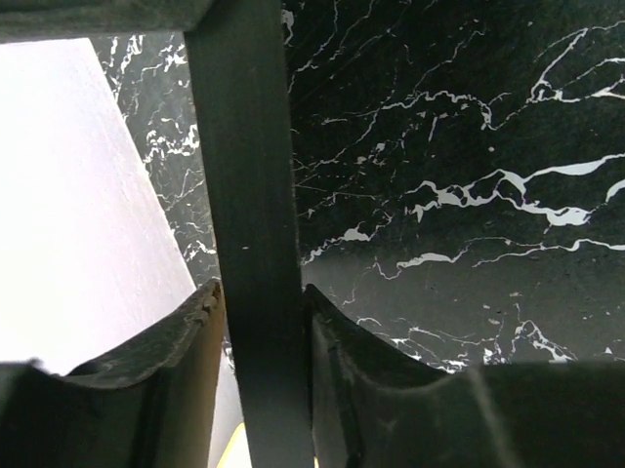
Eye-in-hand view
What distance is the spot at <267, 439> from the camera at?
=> 13.3 cm
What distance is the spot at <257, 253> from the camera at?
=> 11.2 cm
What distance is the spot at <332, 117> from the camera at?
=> 35.1 cm
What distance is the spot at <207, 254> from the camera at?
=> 58.4 cm
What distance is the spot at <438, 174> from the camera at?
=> 30.4 cm
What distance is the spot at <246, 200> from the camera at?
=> 10.7 cm
